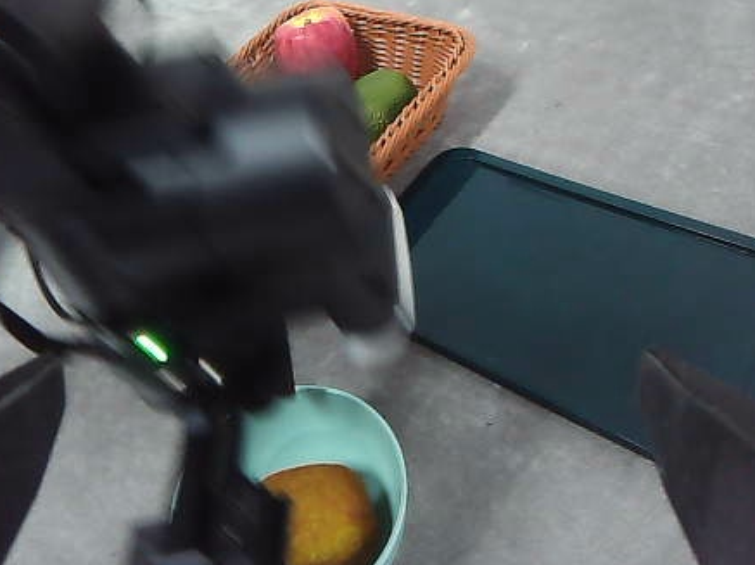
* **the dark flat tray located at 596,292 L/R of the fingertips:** right
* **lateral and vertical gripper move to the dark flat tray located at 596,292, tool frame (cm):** right 15.3; down 16.4
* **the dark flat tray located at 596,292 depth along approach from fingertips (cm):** 32.5
